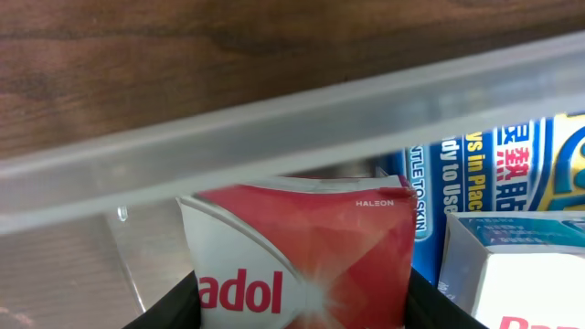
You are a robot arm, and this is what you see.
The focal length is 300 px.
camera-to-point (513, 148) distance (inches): 3.7
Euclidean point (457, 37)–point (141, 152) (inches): 5.4
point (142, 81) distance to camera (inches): 4.7
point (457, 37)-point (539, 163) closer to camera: point (539, 163)
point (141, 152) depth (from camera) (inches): 4.9
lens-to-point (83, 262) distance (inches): 5.4
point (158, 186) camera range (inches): 5.0
